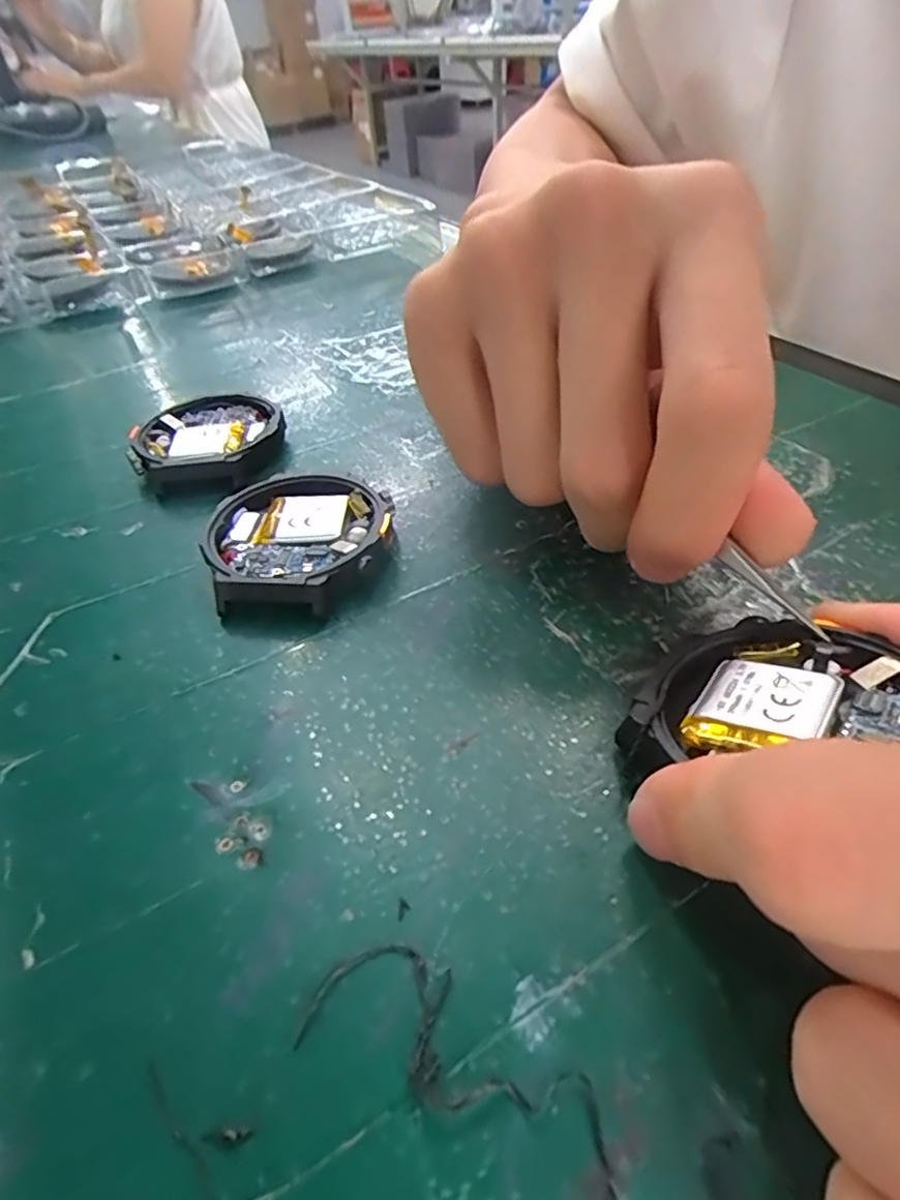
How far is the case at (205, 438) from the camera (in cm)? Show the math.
Edge pixels: (127, 444), (283, 444)
Physical size ≈ 5.3 cm
Size in the image = 283 − 127 = 156 px
Focal length ≈ 620 px
Distance = focal length × physical size / size in the image = 620 × 5.3 / 156 = 21.1 cm
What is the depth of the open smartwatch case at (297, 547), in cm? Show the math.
Edge pixels: (199, 546), (393, 544)
Physical size ≈ 5.2 cm
Size in the image = √((393 − 199)² + (546 − 544)²) = 194 px
Distance = focal length × physical size / size in the image = 620 × 5.2 / 194 = 16.6 cm
